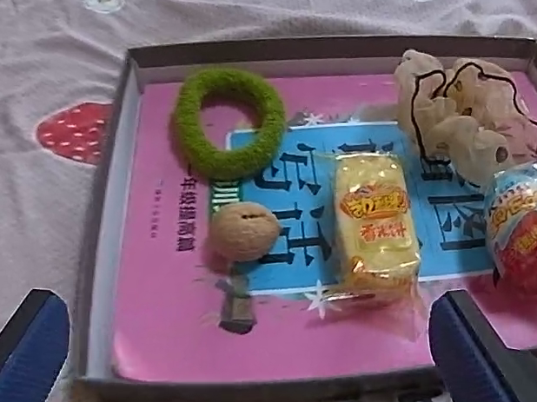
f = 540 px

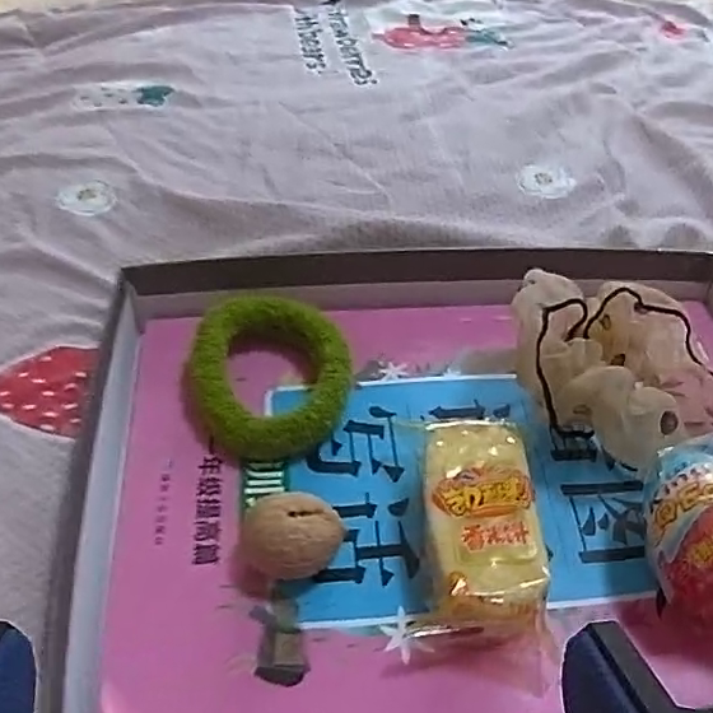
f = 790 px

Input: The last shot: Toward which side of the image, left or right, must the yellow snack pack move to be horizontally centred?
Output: Left
